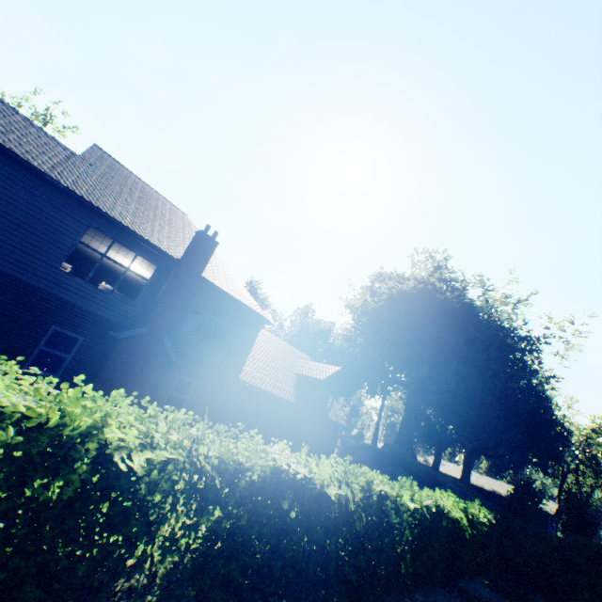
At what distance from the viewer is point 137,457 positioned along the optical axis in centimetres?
320

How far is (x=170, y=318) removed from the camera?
41.7 ft

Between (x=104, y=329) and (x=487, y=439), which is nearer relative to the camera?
(x=104, y=329)

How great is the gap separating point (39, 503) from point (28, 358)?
983 centimetres

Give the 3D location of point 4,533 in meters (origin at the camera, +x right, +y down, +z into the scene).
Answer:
(-2.53, 1.98, 2.57)

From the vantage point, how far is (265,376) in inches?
701

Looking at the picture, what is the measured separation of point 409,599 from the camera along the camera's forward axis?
7.50 m

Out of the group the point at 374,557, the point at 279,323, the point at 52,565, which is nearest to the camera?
the point at 52,565

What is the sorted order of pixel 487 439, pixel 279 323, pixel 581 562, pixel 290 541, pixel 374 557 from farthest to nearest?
pixel 279 323, pixel 487 439, pixel 581 562, pixel 374 557, pixel 290 541

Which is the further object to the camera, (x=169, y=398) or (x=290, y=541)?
(x=169, y=398)

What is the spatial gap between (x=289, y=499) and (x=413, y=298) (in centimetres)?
3919

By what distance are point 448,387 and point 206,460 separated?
48.1 m

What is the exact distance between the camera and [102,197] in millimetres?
12016

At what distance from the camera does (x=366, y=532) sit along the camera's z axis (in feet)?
22.5

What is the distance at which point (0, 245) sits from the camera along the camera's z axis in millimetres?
9586

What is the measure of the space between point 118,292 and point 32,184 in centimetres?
1833

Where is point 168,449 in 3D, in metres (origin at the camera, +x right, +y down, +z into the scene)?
(-1.71, 1.91, 3.89)

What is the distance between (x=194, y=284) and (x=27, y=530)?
11165mm

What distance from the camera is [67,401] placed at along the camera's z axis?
9.61 ft

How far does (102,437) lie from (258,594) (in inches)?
130

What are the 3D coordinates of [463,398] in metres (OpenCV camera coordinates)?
(25.35, 15.21, 47.03)

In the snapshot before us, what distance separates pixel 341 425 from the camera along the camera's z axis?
851 inches

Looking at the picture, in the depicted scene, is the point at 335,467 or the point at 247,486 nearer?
the point at 247,486
